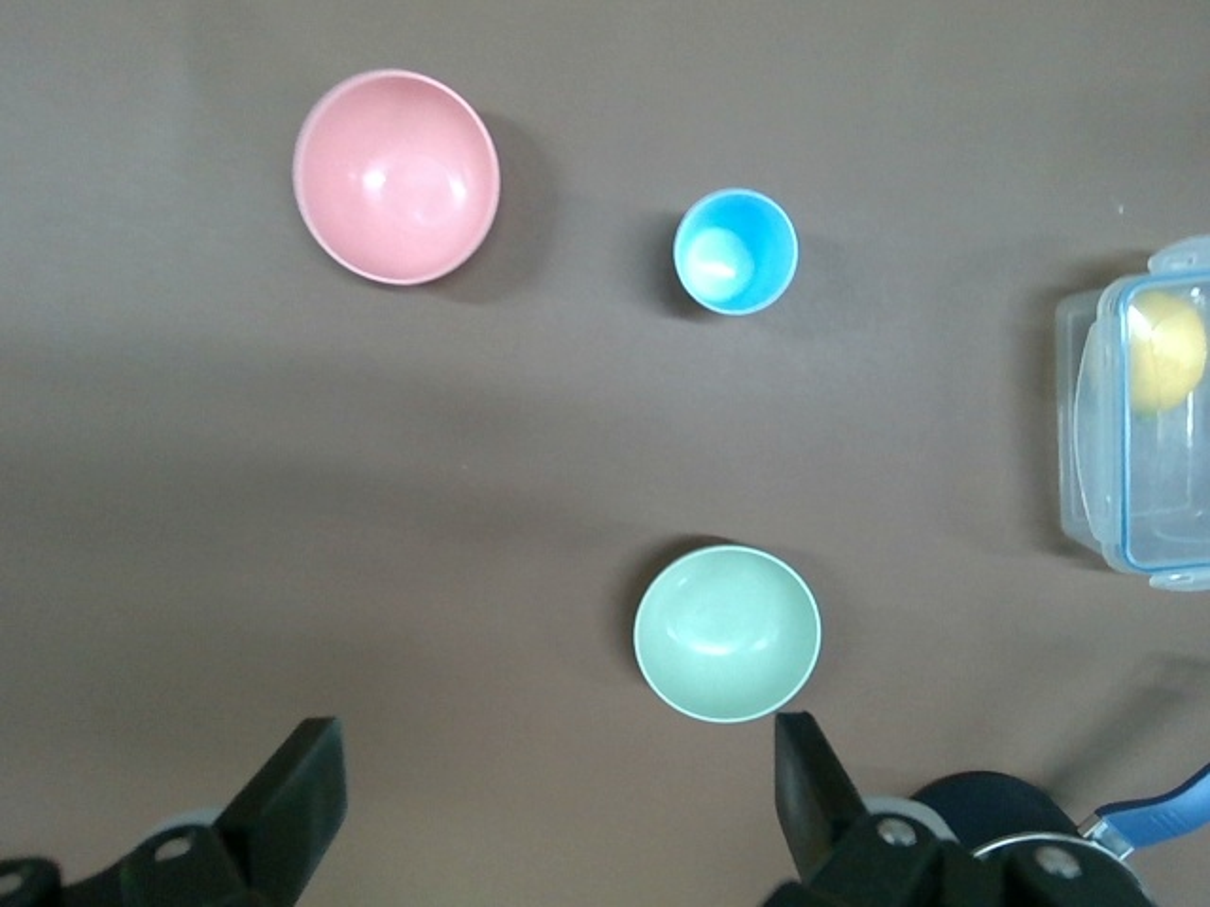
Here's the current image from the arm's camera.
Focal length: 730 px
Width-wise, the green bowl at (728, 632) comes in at 14cm.
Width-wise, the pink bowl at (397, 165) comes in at 14cm.
